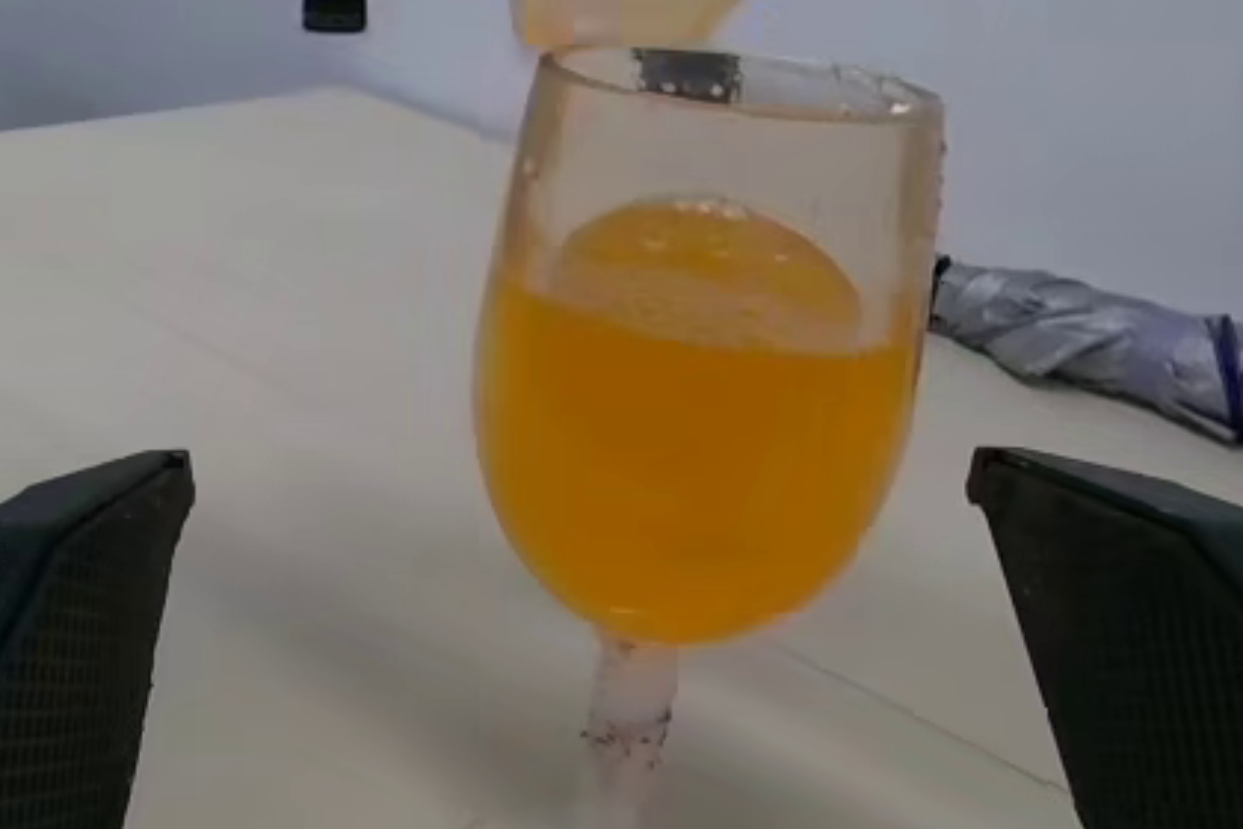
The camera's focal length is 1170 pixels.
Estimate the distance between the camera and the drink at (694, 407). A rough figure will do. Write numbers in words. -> Seventeen centimetres
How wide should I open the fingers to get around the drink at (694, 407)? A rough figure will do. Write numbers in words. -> Seven centimetres
